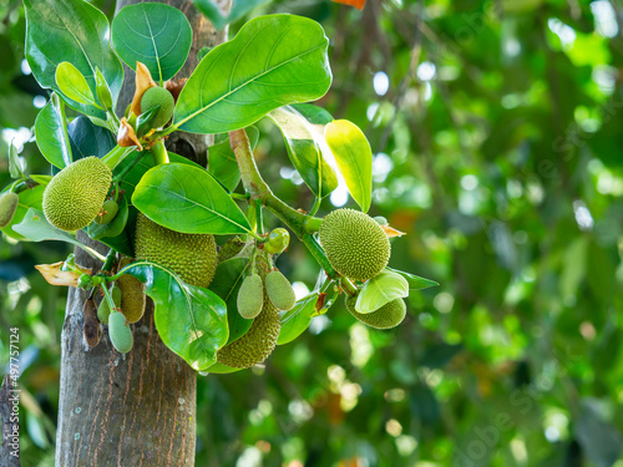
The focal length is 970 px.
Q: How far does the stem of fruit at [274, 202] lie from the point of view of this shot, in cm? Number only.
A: 96.7
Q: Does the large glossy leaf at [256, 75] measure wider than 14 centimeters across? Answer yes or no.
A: No
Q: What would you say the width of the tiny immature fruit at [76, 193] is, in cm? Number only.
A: 4.9
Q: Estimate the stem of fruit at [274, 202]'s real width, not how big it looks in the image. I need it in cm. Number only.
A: 1.4
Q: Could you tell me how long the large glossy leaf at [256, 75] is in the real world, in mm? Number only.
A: 163
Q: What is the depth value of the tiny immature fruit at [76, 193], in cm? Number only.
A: 84.0
